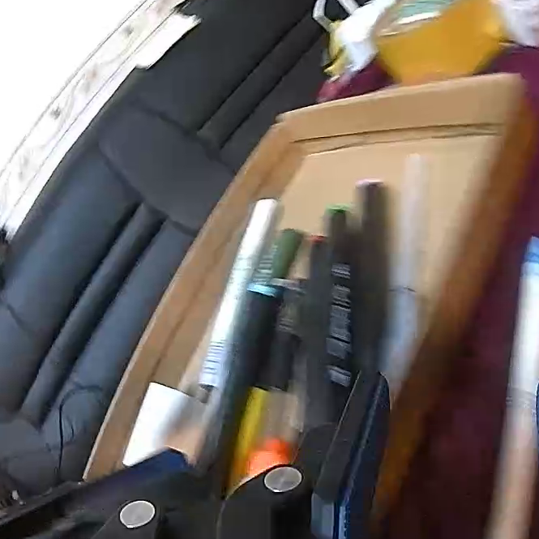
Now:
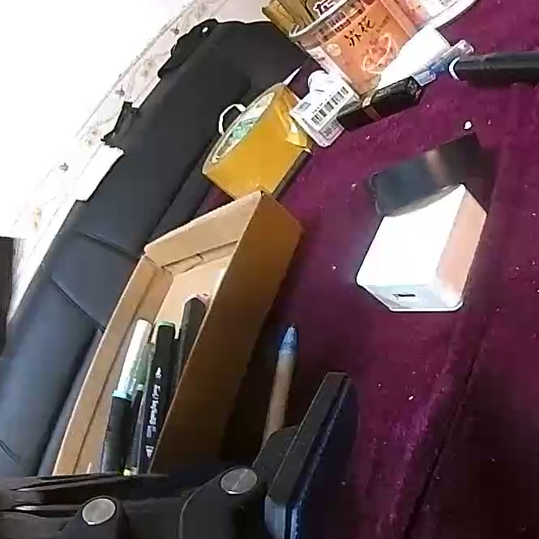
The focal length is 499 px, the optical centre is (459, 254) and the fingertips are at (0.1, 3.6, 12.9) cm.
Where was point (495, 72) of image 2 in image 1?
out of view
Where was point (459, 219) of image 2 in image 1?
out of view
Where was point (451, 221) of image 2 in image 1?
out of view
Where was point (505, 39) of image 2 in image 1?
out of view
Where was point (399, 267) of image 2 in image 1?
out of view
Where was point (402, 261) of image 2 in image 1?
out of view
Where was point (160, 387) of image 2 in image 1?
[345, 285]
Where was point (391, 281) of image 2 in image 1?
out of view
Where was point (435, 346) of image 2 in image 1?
out of view
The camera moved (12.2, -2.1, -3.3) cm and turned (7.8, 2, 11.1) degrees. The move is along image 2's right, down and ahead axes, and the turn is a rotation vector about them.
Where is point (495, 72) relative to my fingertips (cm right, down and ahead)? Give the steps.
Same point in image 1: out of view, so can't triangulate
Depth by eye: about 27.1 cm
Right of the camera: about 2.1 cm
Down from the camera: about -10.4 cm
Offset = (right, down, depth) - fingertips = (2.1, -10.4, 27.1) - (0.1, 3.6, 12.9) = (2.0, -14.0, 14.2) cm
Between the fingers? no
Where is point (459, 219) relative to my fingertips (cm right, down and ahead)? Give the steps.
Same point in image 1: out of view, so can't triangulate
Depth by eye: about 20.2 cm
Right of the camera = (x - centre x) * depth / focal length = (459 - 459) * 20.2 / 499 = 0.0 cm
Down from the camera = (y - centre y) * depth / focal length = (219 - 254) * 20.2 / 499 = -1.4 cm
Offset = (right, down, depth) - fingertips = (0.0, -1.4, 20.2) - (0.1, 3.6, 12.9) = (-0.1, -5.0, 7.3) cm
Between the fingers? no
